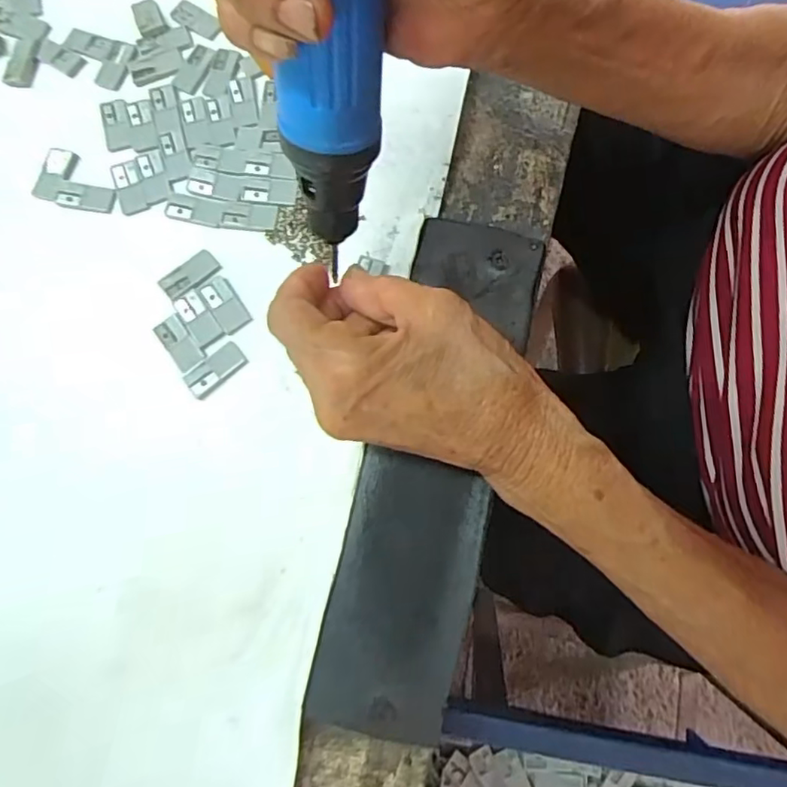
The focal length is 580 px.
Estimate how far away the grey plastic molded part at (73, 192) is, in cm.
29.4
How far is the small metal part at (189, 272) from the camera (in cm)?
28.0
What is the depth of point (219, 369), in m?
0.26
